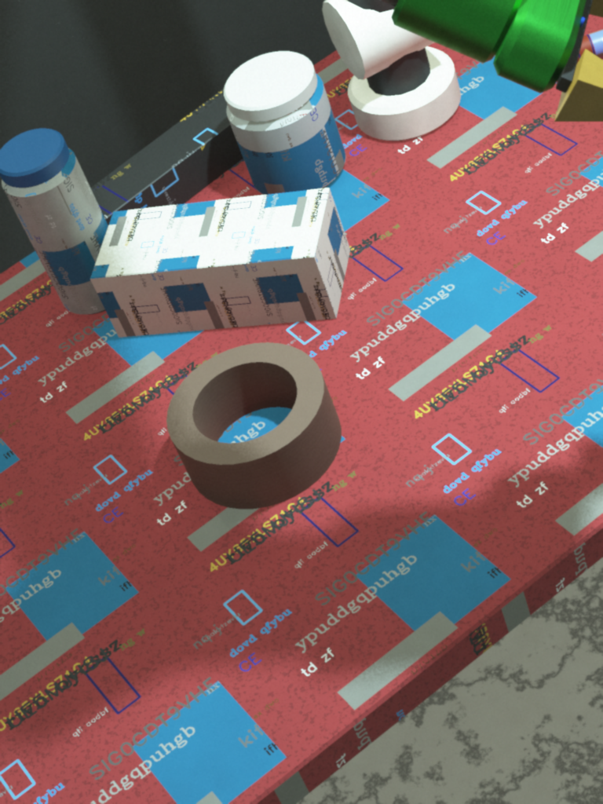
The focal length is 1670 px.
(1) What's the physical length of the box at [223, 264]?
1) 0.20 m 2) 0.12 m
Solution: 1
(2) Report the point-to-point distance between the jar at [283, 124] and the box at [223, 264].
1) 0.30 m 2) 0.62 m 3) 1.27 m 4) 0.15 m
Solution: 4
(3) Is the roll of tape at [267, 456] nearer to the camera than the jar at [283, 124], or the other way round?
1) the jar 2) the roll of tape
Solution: 2
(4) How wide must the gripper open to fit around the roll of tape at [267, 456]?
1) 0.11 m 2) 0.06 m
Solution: 1
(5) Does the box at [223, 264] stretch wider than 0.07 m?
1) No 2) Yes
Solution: 2
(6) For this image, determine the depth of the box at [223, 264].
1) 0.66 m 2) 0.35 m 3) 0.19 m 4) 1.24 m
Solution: 4
